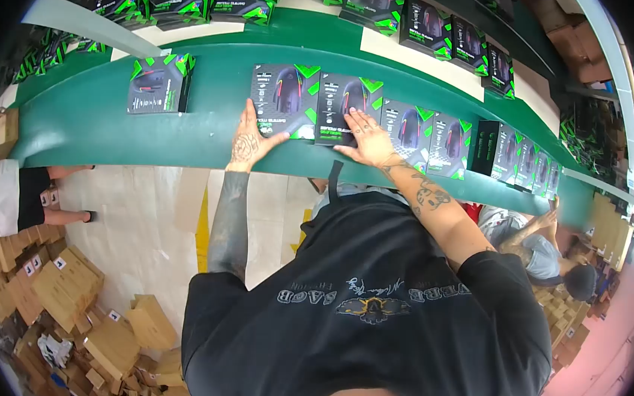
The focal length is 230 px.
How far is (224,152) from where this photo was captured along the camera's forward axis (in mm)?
558

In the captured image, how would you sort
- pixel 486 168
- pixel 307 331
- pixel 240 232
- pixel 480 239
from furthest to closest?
1. pixel 486 168
2. pixel 240 232
3. pixel 480 239
4. pixel 307 331

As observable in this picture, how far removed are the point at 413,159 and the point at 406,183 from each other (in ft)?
0.562

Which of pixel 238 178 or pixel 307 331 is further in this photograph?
pixel 238 178

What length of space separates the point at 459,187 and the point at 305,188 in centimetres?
75.8

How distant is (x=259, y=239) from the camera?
141.3cm

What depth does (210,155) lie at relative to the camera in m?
0.550

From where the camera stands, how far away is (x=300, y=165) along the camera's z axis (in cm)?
57.5

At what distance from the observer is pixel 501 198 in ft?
2.360

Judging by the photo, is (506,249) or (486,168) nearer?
(486,168)

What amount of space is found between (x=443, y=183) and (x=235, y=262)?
63.6 centimetres

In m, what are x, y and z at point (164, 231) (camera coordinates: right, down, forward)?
(-1.025, 0.207, 1.278)

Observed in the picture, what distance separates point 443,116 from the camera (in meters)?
0.552

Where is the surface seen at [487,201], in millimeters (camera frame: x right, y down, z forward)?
(675, 1, 725)

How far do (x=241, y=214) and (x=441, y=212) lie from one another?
14.84 inches

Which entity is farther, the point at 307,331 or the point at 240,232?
the point at 240,232

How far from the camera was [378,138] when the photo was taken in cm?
48.1

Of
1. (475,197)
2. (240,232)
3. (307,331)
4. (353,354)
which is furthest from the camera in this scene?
(475,197)

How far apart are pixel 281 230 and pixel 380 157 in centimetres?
97.7

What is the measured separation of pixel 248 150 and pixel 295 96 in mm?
168

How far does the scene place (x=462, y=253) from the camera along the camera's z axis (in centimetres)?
28.9

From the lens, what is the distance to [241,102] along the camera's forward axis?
0.524 meters

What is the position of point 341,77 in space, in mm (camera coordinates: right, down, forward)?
(57, -289, 495)
